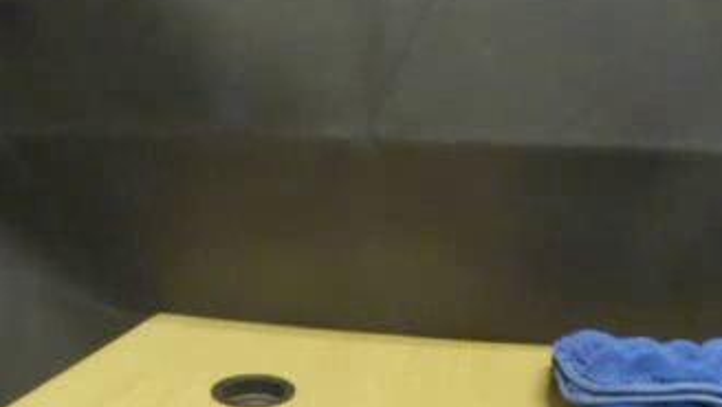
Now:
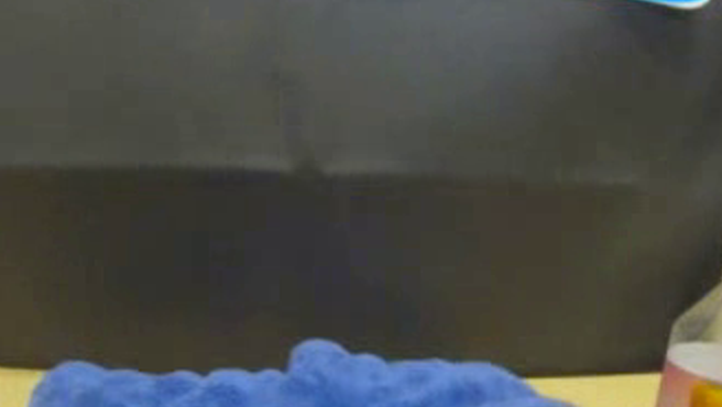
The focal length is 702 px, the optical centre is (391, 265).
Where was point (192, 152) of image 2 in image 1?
[682, 136]
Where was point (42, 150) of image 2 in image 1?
[540, 129]
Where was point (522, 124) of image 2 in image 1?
out of view
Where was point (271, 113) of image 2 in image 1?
out of view
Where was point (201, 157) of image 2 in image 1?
[690, 141]
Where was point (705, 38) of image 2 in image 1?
out of view
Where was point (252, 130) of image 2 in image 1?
out of view
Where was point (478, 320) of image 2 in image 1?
out of view
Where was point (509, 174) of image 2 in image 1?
out of view
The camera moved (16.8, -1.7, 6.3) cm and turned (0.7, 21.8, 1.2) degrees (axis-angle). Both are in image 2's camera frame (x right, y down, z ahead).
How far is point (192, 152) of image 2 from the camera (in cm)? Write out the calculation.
Match in image 1: (682, 136)
Lens distortion: too large to triangulate
Estimated depth ≈ 50.0 cm
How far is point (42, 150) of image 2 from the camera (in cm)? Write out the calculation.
Match in image 1: (540, 129)
Lens distortion: too large to triangulate
Estimated depth ≈ 47.1 cm
